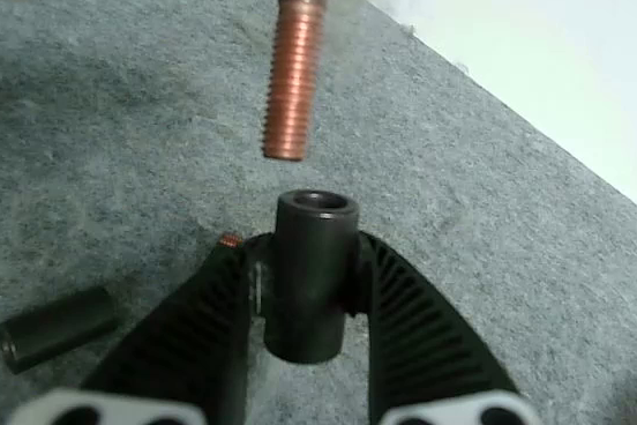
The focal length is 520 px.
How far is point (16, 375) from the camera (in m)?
0.173
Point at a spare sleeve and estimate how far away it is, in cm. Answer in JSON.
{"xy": [58, 327], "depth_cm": 18.0}
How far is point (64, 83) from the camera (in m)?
0.276
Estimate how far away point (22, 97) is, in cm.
25.8
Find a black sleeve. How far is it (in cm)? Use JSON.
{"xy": [315, 218], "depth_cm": 11.6}
